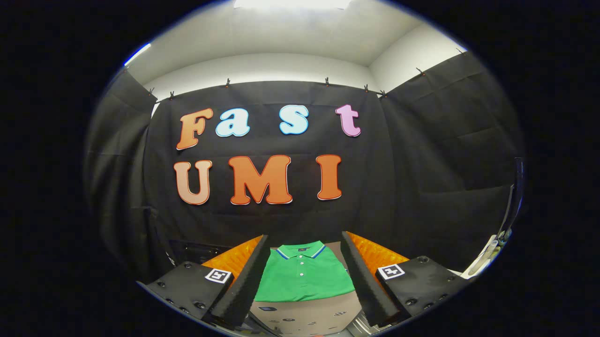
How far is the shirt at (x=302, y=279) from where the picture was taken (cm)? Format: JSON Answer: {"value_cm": 29.5}
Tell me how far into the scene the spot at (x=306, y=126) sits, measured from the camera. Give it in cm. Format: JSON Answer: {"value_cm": 98.0}
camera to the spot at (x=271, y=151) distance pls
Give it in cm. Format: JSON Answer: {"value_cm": 92.0}
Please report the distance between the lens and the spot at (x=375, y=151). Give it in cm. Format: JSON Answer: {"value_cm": 105.2}
